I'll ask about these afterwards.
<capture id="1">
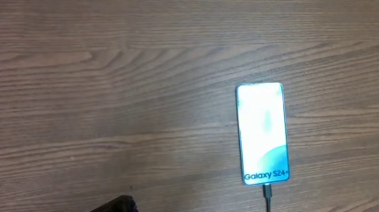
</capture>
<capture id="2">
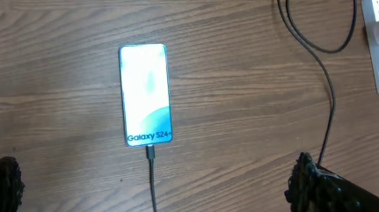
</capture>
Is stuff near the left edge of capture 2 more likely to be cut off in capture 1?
No
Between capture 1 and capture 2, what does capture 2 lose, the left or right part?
Left
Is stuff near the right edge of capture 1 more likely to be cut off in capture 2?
No
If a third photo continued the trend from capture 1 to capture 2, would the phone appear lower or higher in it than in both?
Higher
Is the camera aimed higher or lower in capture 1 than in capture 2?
Higher
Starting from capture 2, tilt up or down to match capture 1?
Up
